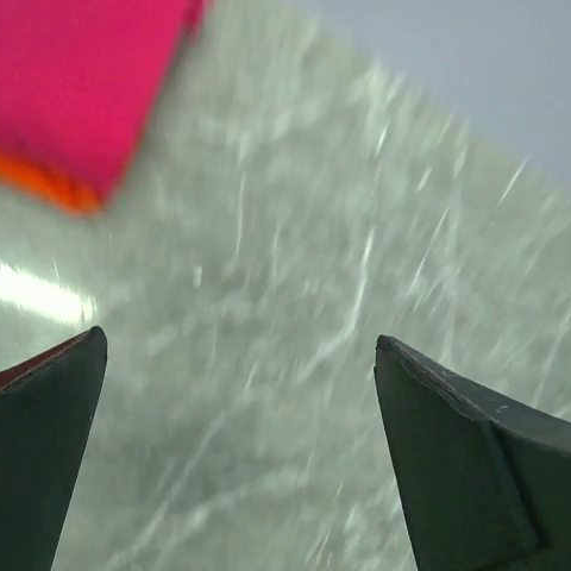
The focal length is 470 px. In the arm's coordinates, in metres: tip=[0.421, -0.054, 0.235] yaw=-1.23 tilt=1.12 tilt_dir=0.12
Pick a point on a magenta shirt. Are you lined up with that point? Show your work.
Magenta shirt: pixel (22, 83)
Where the gripper would land if it went straight down: (128, 362)
Offset right in the picture ≈ -0.089 m
Offset up in the picture ≈ 0.186 m
Picture right, in the arm's axes = (cos(yaw), sin(yaw)) = (cos(-1.23), sin(-1.23)) = (0.334, -0.942)
Picture up, in the arm's axes = (-sin(yaw), cos(yaw)) = (0.942, 0.334)
Move = offset right × picture right + offset up × picture up = -0.089 × (0.334, -0.942) + 0.186 × (0.942, 0.334) = (0.145, 0.146) m
New position = tip + move = (0.421, -0.054) + (0.145, 0.146) = (0.566, 0.092) m
Length of the move = √(0.145² + 0.146²) = 0.206 m
Lined up (within 0.02 m)? 0.206 ≥ 0.02, so no
